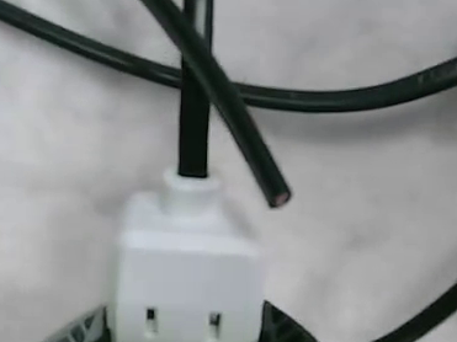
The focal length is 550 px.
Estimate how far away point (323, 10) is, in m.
0.119
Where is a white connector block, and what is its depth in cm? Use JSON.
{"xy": [187, 299], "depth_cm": 10.3}
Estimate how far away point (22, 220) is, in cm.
13.8
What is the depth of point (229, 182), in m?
0.131
